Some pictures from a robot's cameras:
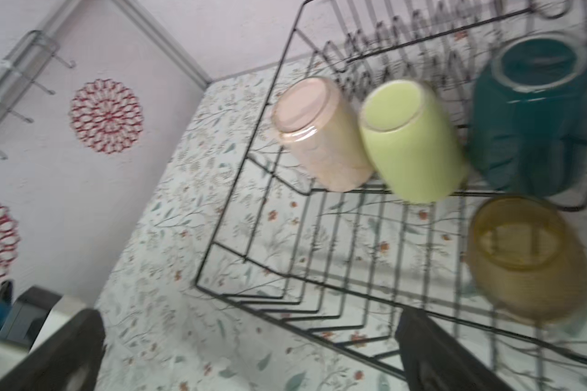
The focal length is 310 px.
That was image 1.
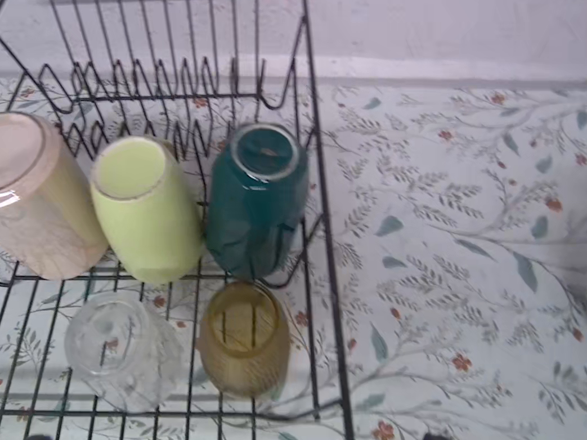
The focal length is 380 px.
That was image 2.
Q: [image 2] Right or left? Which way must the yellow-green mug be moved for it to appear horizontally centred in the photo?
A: right
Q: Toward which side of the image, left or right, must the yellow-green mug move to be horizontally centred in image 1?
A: left
